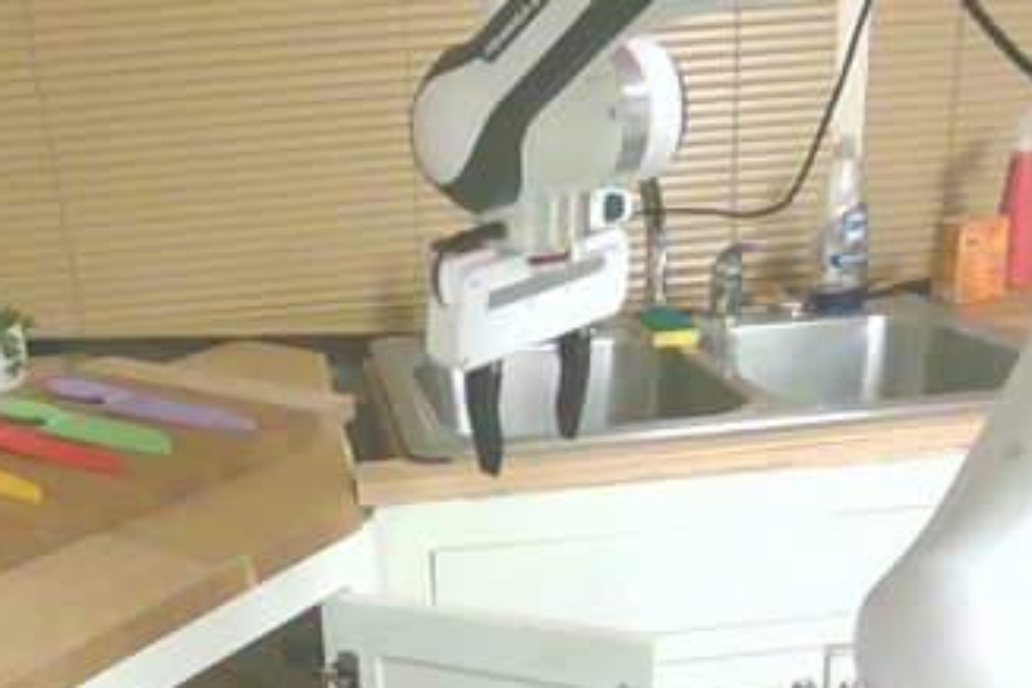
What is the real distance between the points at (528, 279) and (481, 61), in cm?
22.4
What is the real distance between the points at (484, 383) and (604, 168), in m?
0.200
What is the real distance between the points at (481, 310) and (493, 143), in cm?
17.7
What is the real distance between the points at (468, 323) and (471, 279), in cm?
3.1
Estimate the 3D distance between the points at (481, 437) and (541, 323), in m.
0.098
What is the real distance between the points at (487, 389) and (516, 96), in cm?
27.2
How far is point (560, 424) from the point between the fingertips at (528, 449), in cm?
4.1
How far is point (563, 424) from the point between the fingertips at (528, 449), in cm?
4.2
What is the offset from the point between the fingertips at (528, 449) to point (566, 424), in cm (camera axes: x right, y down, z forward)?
3.3, -2.1, 1.6
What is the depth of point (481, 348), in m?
0.906
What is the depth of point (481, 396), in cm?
94.4
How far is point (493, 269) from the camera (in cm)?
89.1
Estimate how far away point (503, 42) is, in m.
0.703
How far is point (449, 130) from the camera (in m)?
0.752
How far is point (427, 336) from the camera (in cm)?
90.5
